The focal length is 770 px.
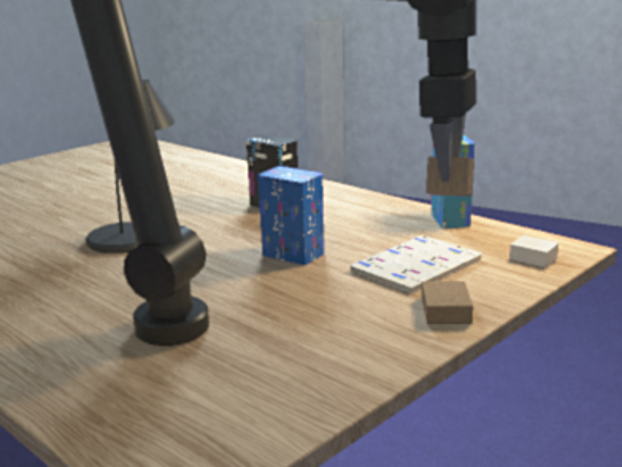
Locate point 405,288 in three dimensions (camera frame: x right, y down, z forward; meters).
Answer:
(0.158, 0.092, 1.286)

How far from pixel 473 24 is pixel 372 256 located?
608mm

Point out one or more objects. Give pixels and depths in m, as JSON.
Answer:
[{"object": "box", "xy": [446, 302], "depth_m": 1.175}, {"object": "book", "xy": [416, 264], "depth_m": 1.363}]

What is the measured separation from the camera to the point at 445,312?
1.17 meters

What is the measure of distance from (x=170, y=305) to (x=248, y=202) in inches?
26.14

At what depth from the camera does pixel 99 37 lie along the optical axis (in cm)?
101.3

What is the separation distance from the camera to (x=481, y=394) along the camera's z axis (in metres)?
2.50

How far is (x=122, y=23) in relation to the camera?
3.372 ft

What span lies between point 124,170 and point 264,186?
37.3 cm

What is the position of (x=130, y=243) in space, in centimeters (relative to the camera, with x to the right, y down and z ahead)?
(-35.0, 2.0, 148.3)

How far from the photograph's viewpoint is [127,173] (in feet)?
3.51

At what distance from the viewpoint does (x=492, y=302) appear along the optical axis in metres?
1.24

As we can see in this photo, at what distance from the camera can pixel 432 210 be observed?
5.353 feet

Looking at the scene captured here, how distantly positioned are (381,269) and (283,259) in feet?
0.63

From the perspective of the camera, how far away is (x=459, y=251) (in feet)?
4.64
